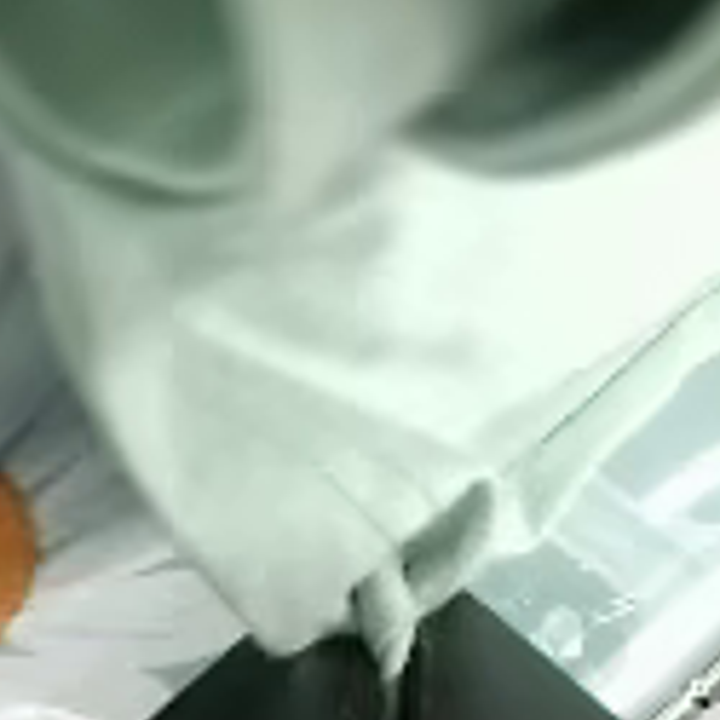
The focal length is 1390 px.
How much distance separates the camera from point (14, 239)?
12.5cm

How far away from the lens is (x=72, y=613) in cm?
15.9

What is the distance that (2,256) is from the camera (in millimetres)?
125

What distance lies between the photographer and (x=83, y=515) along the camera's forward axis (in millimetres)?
151

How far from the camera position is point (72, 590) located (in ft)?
0.515

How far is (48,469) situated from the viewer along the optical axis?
0.471ft

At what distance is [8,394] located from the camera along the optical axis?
13.5cm

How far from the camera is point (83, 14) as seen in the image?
0.117m
